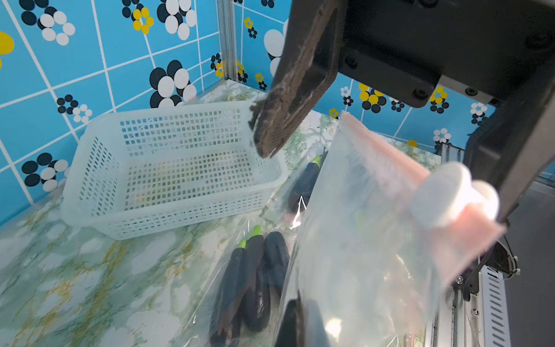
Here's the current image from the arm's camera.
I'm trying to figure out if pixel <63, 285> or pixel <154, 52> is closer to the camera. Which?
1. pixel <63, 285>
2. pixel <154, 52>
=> 1
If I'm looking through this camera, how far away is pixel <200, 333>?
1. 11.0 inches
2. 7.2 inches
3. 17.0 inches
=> 3
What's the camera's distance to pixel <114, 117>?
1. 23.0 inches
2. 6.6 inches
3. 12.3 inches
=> 1
